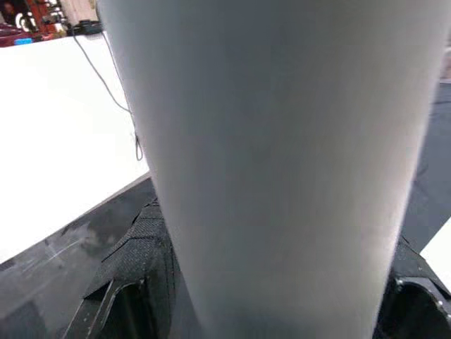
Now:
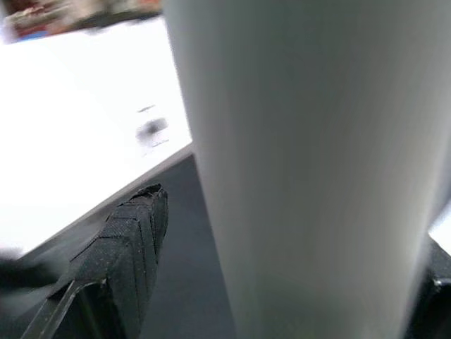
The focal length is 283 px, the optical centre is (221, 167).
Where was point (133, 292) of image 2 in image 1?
on the gripper
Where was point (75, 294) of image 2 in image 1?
on the gripper
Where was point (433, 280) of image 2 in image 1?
on the gripper
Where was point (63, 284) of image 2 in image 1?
on the gripper
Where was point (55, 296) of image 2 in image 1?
on the gripper
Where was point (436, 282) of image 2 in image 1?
on the gripper
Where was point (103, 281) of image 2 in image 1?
on the gripper
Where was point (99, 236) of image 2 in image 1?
on the gripper
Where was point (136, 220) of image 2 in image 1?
on the gripper
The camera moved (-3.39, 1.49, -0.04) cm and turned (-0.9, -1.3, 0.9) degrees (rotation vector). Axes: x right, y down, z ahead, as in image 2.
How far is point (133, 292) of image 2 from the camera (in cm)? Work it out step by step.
In image 1: it moves with the camera, so can't triangulate
Estimated depth ≈ 6.8 cm
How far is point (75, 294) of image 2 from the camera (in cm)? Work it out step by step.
In image 1: it moves with the camera, so can't triangulate
Estimated depth ≈ 5.7 cm
